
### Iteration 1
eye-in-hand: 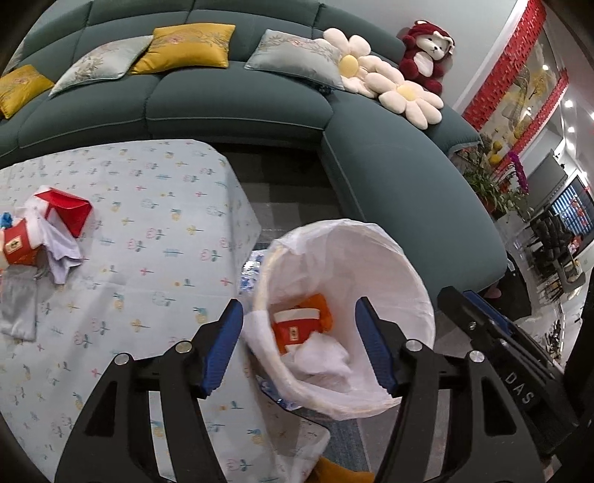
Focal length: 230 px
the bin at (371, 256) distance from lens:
0.347 m

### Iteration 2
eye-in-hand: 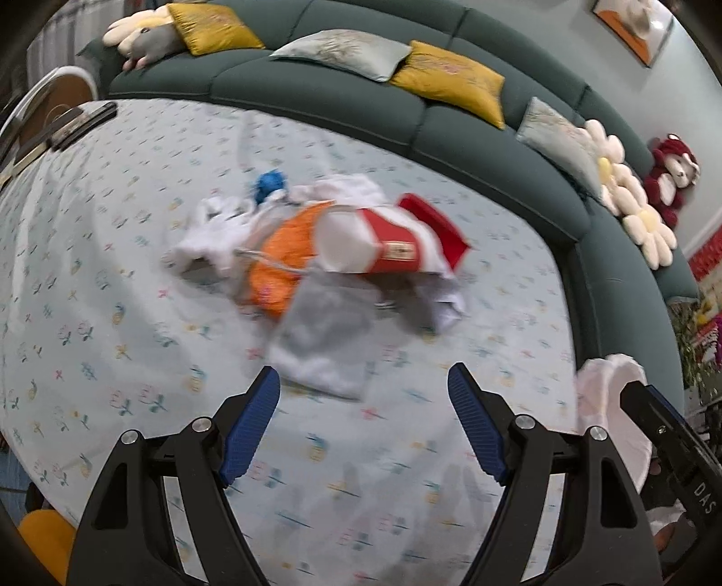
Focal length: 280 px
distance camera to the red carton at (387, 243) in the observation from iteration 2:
0.190 m
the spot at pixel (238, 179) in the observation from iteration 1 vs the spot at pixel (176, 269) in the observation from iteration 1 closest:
the spot at pixel (176, 269) in the observation from iteration 1
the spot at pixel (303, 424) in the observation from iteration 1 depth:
0.273 m
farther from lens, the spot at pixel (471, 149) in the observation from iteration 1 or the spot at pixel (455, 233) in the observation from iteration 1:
the spot at pixel (471, 149) in the observation from iteration 1
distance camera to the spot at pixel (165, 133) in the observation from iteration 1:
0.647 m
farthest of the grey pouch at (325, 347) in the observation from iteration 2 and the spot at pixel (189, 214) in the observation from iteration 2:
the spot at pixel (189, 214) in the observation from iteration 2
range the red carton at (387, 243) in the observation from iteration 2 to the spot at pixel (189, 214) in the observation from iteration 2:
0.207 m
